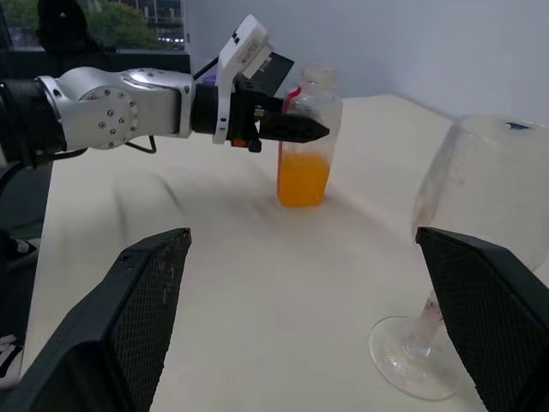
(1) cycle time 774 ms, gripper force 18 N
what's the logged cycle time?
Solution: The cycle time is 774 ms.
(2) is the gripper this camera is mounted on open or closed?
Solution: It's open, with a wide gap between the two fingers.
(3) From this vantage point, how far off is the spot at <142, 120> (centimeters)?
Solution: approximately 31.0 cm
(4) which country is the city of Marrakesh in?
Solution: Morocco
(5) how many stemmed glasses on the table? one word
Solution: One
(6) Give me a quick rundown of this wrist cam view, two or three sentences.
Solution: Two black gripper fingers frame a white table, with a clear stemmed glass next to the right finger. Across the table, another robot arm with a black gripper is at a clear bottle partly filled with orange liquid. There's a pale wall behind and a window at the upper left.
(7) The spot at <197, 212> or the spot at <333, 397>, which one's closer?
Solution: the spot at <333, 397>
